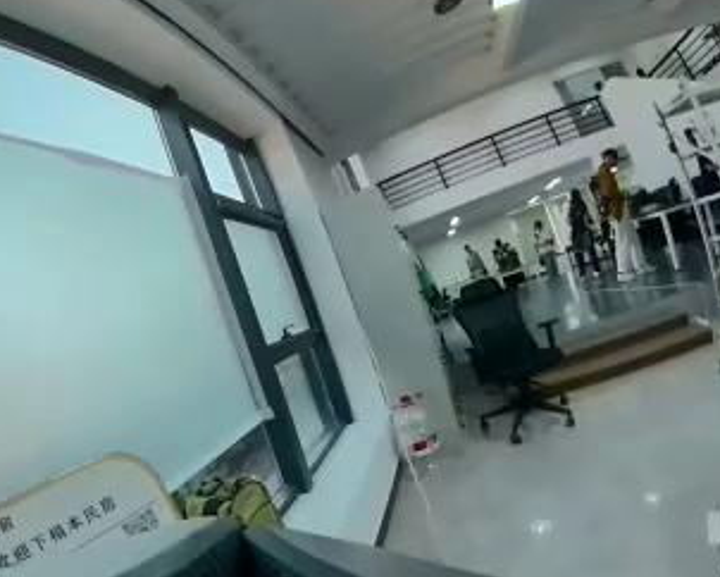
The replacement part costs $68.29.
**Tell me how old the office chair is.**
I can't tell the chair's age from the photo.

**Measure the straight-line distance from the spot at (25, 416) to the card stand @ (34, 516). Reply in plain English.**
The real-world distance between the spot at (25, 416) and the card stand @ (34, 516) is approximately 809 mm.

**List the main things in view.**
Office chair, windows, blind, sign, plastic bottles, steps, railing, people

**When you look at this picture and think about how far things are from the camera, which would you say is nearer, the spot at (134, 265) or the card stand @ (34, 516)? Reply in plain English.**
Of the spot at (134, 265) and the card stand @ (34, 516), the lower depth value goes to the card stand @ (34, 516).

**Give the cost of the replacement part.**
$68.29

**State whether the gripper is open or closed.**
Can't tell from this view

